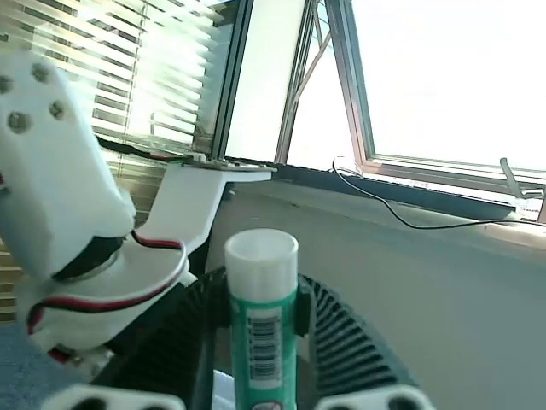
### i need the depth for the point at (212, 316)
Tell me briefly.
Somewhere near 10.5 cm.

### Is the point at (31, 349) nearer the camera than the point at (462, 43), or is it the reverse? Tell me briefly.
the point at (31, 349)

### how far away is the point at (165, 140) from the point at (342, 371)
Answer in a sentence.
That's roughly 73.2 cm.

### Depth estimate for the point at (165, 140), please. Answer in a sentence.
That's 75.5 cm.

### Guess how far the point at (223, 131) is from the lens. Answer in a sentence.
It's about 79.2 cm away.

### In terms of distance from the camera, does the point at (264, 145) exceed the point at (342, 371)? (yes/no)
yes

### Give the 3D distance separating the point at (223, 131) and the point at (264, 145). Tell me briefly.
roughly 12.7 cm

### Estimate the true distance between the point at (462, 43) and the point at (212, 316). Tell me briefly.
About 88.4 cm.

